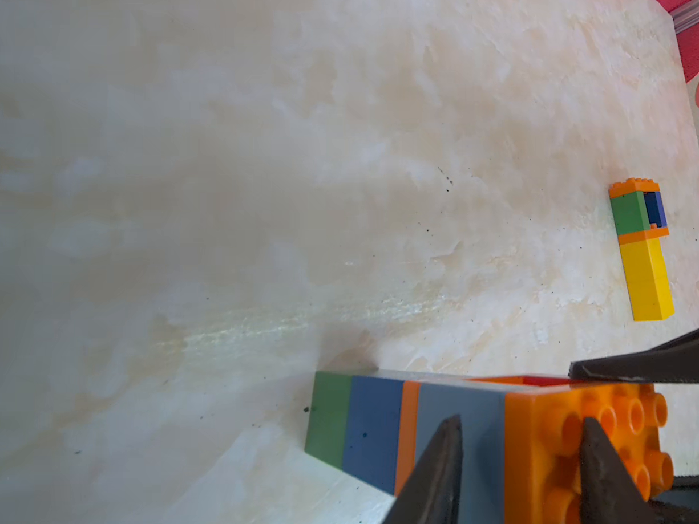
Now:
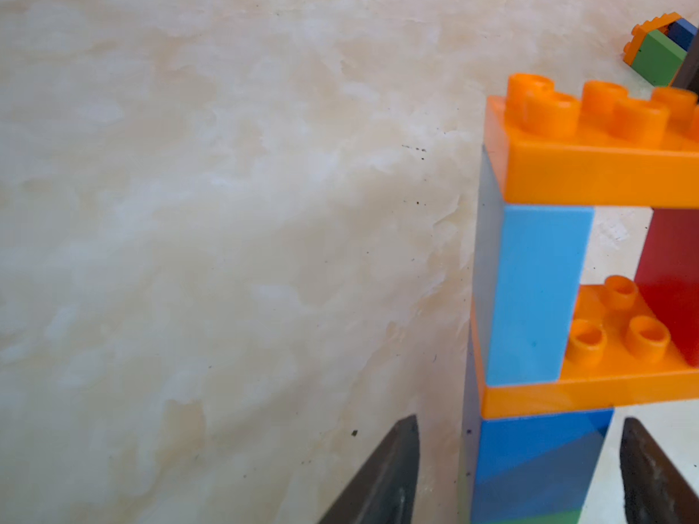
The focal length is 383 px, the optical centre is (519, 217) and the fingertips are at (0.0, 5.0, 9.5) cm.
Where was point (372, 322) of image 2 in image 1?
[352, 323]
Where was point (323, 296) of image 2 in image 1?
[324, 278]
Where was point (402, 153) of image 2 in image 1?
[435, 175]
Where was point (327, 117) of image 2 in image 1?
[394, 98]
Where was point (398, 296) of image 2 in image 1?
[379, 309]
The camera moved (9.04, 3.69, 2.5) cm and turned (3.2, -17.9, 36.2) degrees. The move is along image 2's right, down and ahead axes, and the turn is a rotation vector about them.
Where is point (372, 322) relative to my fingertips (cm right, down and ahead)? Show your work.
In image 1: (352, 323)
Lens distortion: small
Corrected for the turn = (352, 323) rotated by (-3.2, 17.9, -36.2) degrees = (567, 380)
Disparity in x = 567 - 372 = 195 px
Pixels from centre = 567 - 519 = 48 px
Depth = (focal length * move right - pixels from centre * move ahead) / disparity = (383 * 9.04 - 48 * 2.5) / 195 = (3462.32 - 120) / 195 = 3342.32 / 195 = 17.1 cm
Right of the camera: about -6.5 cm
Down from the camera: about 4.4 cm
Offset = (right, down, depth) - fingertips = (-6.5, 4.4, 17.1) - (0.0, 5.0, 9.5) = (-6.5, -0.6, 7.6) cm
If I closed now, would that point be between the fingertips? no
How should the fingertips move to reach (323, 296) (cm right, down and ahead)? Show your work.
In image 1: (324, 278)
Lens distortion: small
Corrected for the turn = (324, 278) rotated by (-3.2, 17.9, -36.2) degrees = (522, 355)
Disparity in x = 522 - 323 = 199 px
Pixels from centre = 522 - 519 = 3 px
Depth = (focal length * move right - pixels from centre * move ahead) / disparity = (383 * 9.04 - 3 * 2.5) / 199 = (3462.32 - 7.5) / 199 = 3454.82 / 199 = 17.4 cm
Right of the camera: about -8.9 cm
Down from the camera: about 3.3 cm
Offset = (right, down, depth) - fingertips = (-8.9, 3.3, 17.4) - (0.0, 5.0, 9.5) = (-8.9, -1.7, 7.9) cm
If I closed now, would that point be between the fingertips? no
